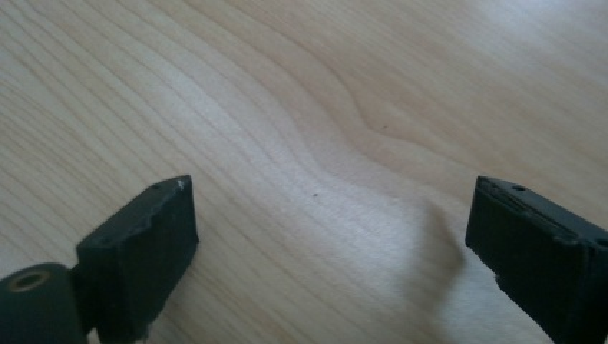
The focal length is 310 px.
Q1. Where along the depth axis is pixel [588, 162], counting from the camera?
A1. 12.1 centimeters

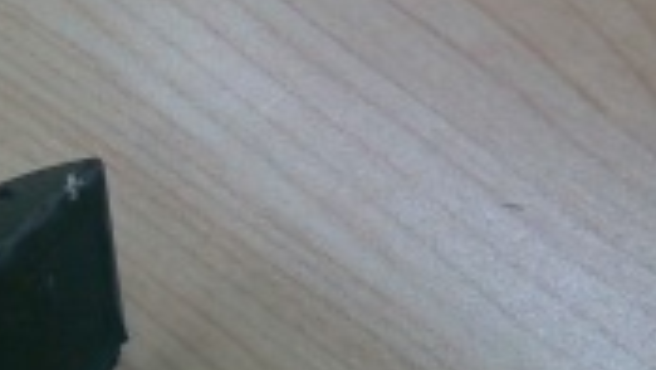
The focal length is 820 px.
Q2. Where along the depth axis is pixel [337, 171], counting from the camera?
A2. 11.7 centimeters

